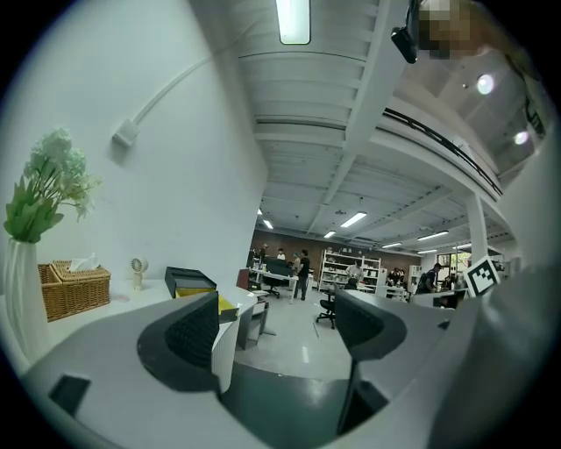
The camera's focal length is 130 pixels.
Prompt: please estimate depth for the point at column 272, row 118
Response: 142.4 centimeters, roughly.

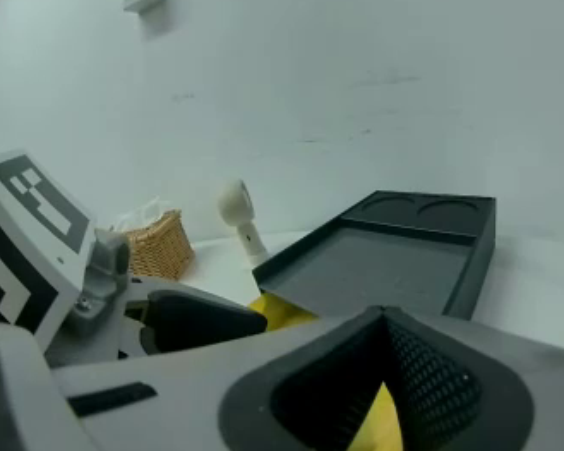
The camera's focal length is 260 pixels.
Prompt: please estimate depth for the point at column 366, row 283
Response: 25.3 centimeters, roughly.

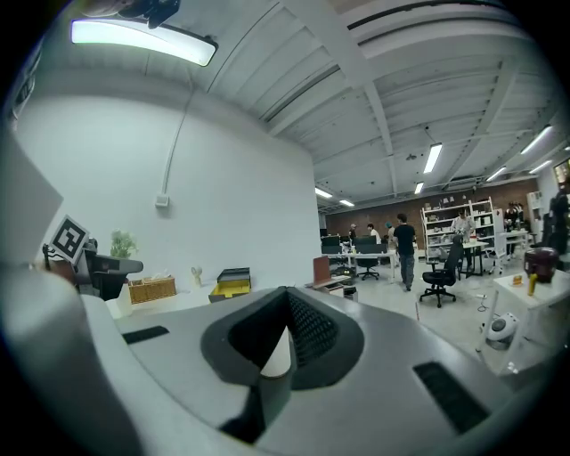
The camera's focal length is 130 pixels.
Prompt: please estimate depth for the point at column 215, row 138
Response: 86.4 centimeters, roughly.

